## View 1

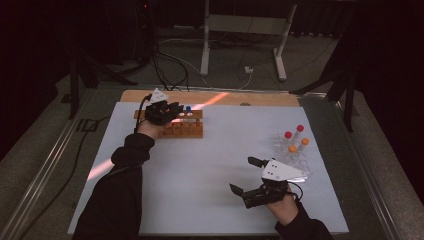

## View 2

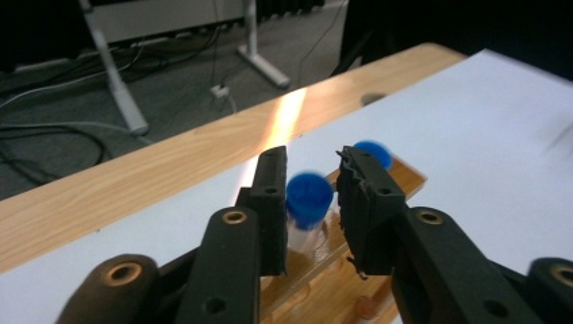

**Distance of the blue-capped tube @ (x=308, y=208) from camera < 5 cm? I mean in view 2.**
no

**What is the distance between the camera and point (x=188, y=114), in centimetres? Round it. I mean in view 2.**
137 cm

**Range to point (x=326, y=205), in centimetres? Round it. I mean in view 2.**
9 cm

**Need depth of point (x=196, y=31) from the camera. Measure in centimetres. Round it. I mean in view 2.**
199 cm

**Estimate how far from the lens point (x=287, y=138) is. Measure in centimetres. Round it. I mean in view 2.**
34 cm

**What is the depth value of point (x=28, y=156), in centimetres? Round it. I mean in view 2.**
114 cm

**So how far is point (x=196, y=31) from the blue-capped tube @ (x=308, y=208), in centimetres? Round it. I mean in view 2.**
219 cm

